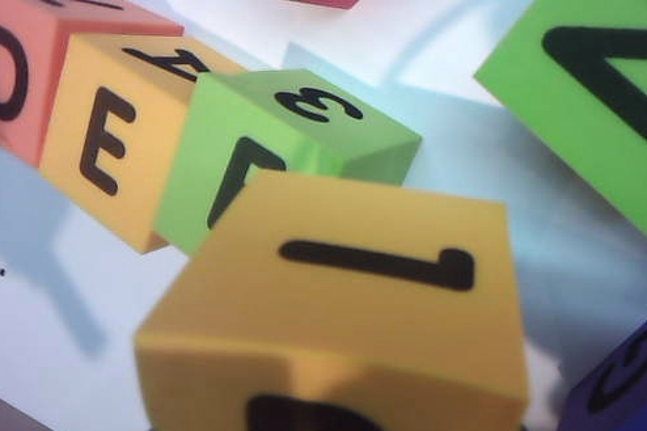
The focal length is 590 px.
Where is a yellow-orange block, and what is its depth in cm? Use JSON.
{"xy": [125, 91], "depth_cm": 17.3}
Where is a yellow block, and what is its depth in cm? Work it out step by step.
Location: (317, 311)
Edges: (151, 315), (519, 315)
Size in the image = 519 − 151 = 368 px
Physical size ≈ 4.8 cm
Distance = focal length × physical size / size in the image = 590 × 4.8 / 368 = 7.7 cm
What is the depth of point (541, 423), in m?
0.187
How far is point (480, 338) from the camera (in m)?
0.078
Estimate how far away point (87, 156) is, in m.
0.183
